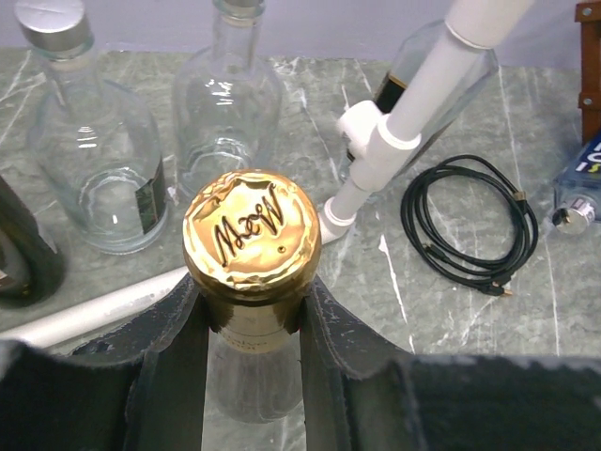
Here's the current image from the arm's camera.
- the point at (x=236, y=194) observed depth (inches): 4.5
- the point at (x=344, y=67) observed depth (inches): 22.5
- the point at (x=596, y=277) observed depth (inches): 20.2
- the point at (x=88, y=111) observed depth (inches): 10.0
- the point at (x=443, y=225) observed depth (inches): 19.5
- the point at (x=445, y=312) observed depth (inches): 17.5
